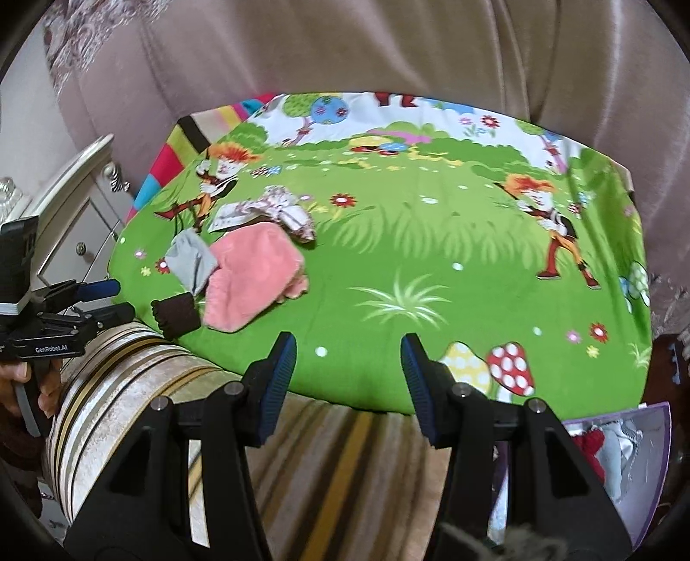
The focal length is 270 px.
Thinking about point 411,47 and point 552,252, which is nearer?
point 552,252

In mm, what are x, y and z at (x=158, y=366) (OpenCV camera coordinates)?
(-178, 92, 189)

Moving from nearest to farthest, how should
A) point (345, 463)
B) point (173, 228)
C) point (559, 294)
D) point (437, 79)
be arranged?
point (345, 463) → point (559, 294) → point (173, 228) → point (437, 79)

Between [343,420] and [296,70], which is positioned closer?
[343,420]

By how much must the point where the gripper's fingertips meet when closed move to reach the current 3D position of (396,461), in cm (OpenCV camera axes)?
(3.0, 8.9, 0.8)

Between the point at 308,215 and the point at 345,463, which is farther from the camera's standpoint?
the point at 308,215

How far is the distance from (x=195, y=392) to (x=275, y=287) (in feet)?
0.43

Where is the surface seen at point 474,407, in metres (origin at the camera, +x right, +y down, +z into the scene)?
(0.038, 0.042, 0.065)

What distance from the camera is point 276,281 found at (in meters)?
0.26

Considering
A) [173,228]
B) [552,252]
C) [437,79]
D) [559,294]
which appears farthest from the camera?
[437,79]

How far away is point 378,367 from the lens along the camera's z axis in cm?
22.9

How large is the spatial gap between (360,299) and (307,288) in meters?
0.06

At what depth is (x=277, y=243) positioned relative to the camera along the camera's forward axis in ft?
0.92

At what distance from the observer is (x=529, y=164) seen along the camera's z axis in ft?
1.42

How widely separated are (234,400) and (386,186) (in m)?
0.38

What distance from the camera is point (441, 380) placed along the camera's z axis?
0.269 ft

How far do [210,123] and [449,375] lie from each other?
625 millimetres

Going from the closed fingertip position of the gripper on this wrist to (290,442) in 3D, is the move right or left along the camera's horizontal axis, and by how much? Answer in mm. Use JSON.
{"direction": "left", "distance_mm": 39}

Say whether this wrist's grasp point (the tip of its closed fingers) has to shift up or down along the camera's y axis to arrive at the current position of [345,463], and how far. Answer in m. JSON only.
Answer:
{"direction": "down", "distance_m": 0.085}

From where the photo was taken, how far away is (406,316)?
25.8cm

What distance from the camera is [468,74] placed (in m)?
0.42

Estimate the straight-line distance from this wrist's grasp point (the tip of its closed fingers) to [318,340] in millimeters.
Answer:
129

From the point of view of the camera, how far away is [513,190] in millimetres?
379

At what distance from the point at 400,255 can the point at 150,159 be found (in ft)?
2.47

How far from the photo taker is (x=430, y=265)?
0.29 metres

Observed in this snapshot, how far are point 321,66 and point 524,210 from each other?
1.754 feet

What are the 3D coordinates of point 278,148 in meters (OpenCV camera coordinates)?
(-0.156, -0.266, 0.533)
